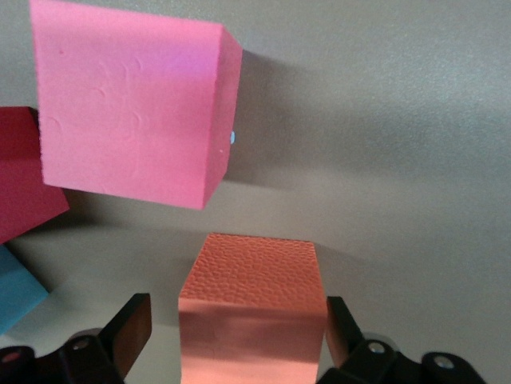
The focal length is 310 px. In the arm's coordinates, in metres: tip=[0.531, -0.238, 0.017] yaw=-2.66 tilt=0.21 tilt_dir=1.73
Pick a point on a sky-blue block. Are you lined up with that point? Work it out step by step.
Sky-blue block: at (21, 292)
Where the gripper would land: (238, 312)
Error right in the image ≈ -0.135 m
Error up in the image ≈ -0.001 m
Image right, in the arm's axes = (cos(yaw), sin(yaw)) = (cos(-2.66), sin(-2.66)) = (-0.886, -0.463)
Image up, in the arm's axes = (-sin(yaw), cos(yaw)) = (0.463, -0.886)
Move = error right * image right + error up * image up = -0.135 * (-0.886, -0.463) + (-0.001) * (0.463, -0.886) = (0.119, 0.063) m
Target = tip + move = (0.531, -0.238) + (0.119, 0.063) = (0.650, -0.175) m
Length of the move = sqrt(0.119^2 + 0.063^2) = 0.135 m
Lined up (within 0.02 m)? 0.135 >= 0.02, so no
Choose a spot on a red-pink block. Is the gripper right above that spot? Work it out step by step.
Red-pink block: at (29, 203)
Where the gripper would land: (238, 312)
Error right in the image ≈ -0.104 m
Error up in the image ≈ 0.061 m
Image right, in the arm's axes = (cos(yaw), sin(yaw)) = (cos(-2.66), sin(-2.66)) = (-0.886, -0.463)
Image up, in the arm's axes = (-sin(yaw), cos(yaw)) = (0.463, -0.886)
Move = error right * image right + error up * image up = -0.104 * (-0.886, -0.463) + 0.061 * (0.463, -0.886) = (0.120, -0.006) m
Target = tip + move = (0.531, -0.238) + (0.120, -0.006) = (0.651, -0.244) m
Length of the move = sqrt(0.120^2 + (-0.006)^2) = 0.120 m
Lined up (within 0.02 m)? 0.120 >= 0.02, so no
